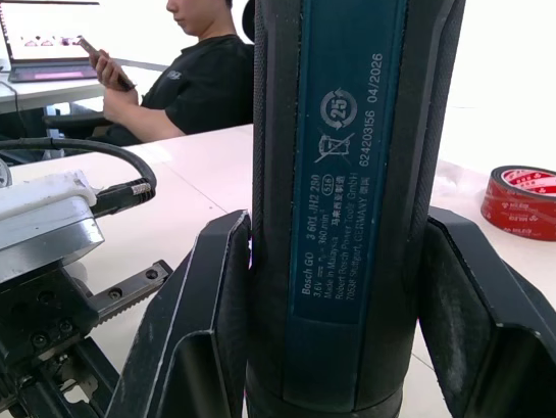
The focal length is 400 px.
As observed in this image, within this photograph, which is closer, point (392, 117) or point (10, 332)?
point (392, 117)

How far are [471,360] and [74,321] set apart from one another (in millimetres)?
136

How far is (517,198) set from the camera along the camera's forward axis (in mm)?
434

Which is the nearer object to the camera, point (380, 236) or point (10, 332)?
point (380, 236)

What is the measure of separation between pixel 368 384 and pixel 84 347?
11.4 centimetres

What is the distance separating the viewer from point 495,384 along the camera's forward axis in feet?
0.199

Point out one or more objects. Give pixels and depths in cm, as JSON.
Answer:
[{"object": "seated person", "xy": [187, 66], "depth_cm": 90.8}]

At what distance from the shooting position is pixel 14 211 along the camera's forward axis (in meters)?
0.118

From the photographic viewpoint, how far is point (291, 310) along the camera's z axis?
3.03 inches

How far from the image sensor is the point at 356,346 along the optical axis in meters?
0.078

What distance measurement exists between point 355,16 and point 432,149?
25 mm

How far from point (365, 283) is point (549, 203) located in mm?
446

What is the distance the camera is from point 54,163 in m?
0.576

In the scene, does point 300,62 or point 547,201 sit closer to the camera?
point 300,62

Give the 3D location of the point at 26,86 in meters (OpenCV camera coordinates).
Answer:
(-0.629, -0.305, 0.992)

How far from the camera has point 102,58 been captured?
0.889m

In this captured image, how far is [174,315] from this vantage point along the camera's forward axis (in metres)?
0.062

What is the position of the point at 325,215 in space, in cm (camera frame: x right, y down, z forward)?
(0.8, 0.1, 6.9)
